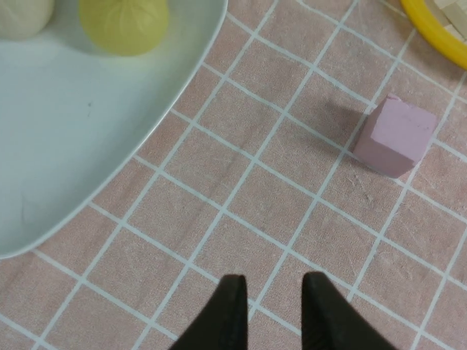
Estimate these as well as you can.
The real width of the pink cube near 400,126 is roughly 40 millimeters.
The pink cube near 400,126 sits 287 millimeters from the camera.
